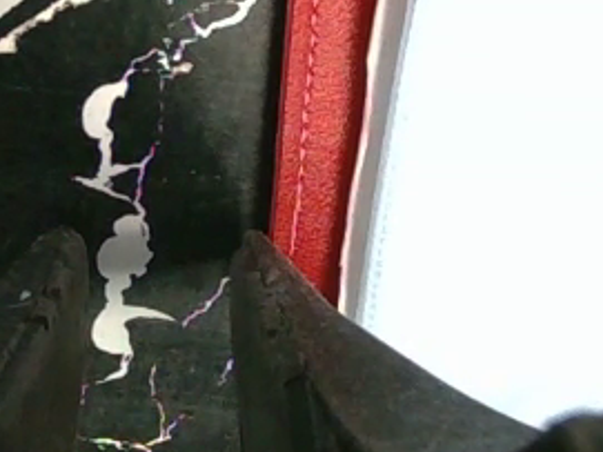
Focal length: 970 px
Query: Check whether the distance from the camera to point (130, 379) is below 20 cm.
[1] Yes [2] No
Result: [1]
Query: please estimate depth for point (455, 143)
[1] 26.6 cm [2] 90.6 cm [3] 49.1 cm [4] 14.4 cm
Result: [4]
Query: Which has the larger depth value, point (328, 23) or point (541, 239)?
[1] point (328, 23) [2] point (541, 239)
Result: [2]
